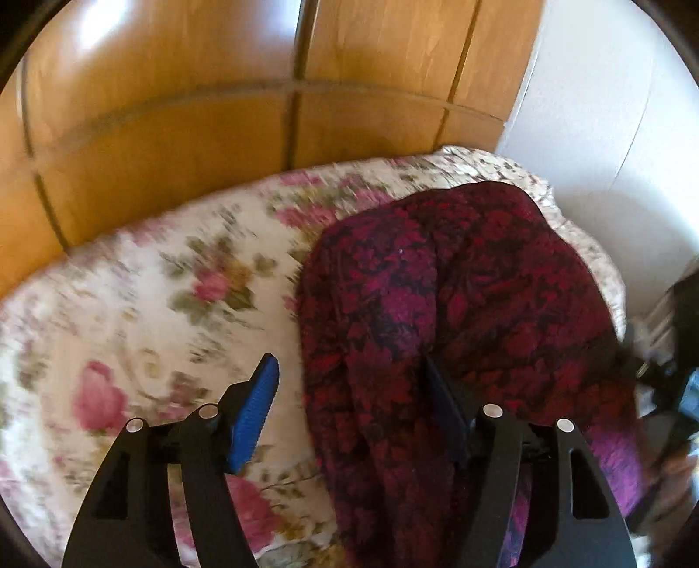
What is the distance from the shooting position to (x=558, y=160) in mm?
623

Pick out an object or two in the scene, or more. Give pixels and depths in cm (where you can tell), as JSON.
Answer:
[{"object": "crimson patterned garment", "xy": [459, 315]}, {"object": "wooden panel wall", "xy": [175, 131], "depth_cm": 25.0}, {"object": "flowered bedspread", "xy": [153, 306], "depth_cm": 18.8}]

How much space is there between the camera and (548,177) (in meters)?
0.680

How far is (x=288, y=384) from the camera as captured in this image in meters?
0.176

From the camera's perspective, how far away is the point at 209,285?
0.214m

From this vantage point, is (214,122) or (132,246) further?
(214,122)

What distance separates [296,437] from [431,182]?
17.34 inches

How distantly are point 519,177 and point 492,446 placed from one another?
0.681 m

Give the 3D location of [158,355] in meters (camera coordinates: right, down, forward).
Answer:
(-0.146, 0.049, 0.164)

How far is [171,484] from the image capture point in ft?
0.365

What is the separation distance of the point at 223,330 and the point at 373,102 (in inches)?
17.65

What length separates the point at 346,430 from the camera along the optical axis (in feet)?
0.384

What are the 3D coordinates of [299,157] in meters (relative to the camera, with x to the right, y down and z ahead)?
(-0.083, -0.224, 0.408)

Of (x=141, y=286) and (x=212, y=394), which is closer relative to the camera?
(x=212, y=394)

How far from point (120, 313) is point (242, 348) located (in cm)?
12.6

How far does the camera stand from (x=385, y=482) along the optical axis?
0.304 ft

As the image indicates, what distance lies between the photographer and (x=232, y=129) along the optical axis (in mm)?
302

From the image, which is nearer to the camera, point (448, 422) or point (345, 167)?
point (448, 422)
